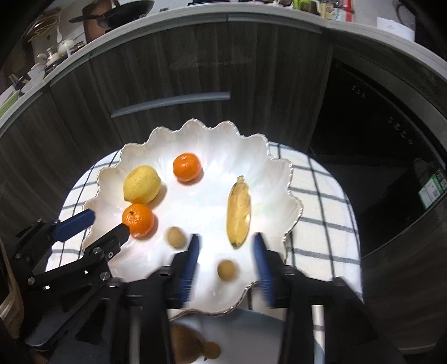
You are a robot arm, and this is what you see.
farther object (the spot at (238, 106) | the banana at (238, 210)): the spot at (238, 106)
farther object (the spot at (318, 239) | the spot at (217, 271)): the spot at (318, 239)
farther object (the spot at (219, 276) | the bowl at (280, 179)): the bowl at (280, 179)
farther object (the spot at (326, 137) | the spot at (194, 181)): the spot at (326, 137)
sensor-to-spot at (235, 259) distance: 20.2 centimeters
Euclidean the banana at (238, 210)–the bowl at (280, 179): 6.6 centimeters
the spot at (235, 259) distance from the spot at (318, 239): 12.4 centimeters
